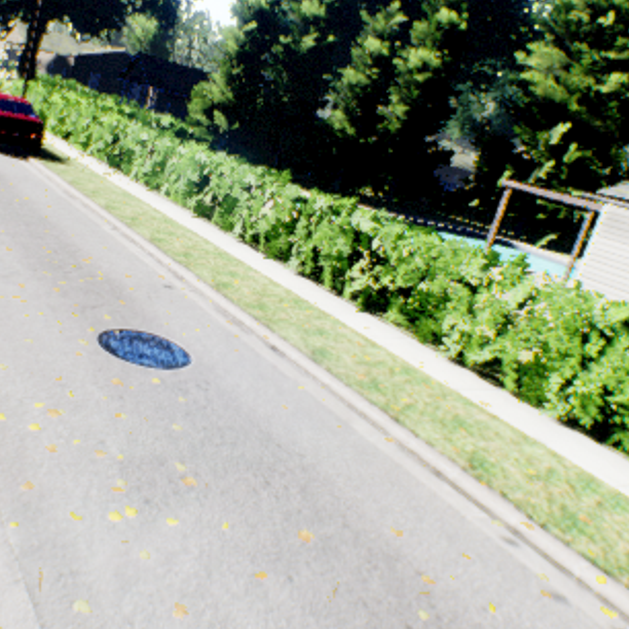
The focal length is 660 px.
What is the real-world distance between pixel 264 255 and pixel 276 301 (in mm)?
3738

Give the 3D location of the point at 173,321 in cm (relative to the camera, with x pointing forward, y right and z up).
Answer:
(886, -197, -8)

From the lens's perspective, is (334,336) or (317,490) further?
(334,336)

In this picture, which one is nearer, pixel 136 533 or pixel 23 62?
pixel 136 533

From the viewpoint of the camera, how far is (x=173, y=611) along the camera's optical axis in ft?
12.9

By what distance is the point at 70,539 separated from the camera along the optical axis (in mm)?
4175

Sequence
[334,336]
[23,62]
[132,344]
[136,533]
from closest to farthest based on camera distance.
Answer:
[136,533] < [132,344] < [334,336] < [23,62]

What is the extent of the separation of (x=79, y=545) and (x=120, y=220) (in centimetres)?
1048

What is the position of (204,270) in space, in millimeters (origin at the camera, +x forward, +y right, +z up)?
(11720, -2040, 825)

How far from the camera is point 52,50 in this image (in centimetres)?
6197

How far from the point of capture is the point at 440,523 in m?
6.13

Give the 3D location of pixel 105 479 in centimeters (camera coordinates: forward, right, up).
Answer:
(491, -160, -124)

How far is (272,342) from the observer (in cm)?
921

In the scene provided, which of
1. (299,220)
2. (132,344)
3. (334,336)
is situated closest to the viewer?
(132,344)

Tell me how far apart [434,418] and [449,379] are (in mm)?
1857

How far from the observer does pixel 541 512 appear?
266 inches

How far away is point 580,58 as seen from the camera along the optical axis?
4568cm

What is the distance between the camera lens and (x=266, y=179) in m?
15.0

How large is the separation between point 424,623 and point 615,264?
16.1m

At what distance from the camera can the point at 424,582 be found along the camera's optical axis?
17.0ft

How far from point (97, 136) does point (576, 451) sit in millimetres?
19276

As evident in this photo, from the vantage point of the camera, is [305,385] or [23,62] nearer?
[305,385]

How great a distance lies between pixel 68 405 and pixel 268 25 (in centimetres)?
3520
